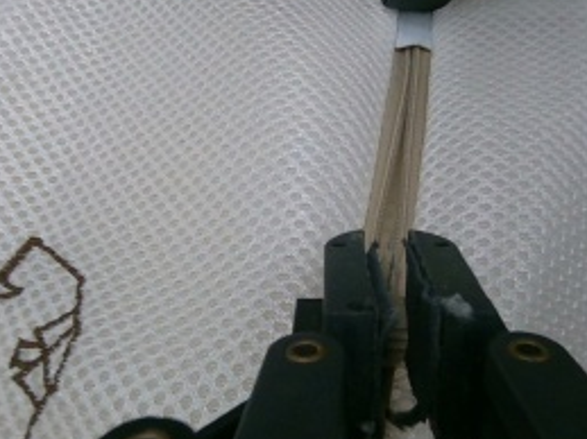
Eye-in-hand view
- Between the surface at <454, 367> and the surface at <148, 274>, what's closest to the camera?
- the surface at <454, 367>
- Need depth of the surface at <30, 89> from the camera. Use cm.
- 16.8 centimeters
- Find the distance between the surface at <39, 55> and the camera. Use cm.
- 17.3 centimeters
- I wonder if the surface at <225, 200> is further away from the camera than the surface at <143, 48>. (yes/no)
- no
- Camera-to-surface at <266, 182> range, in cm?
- 14.8 centimeters
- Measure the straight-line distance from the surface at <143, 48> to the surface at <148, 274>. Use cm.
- 8.2 centimeters
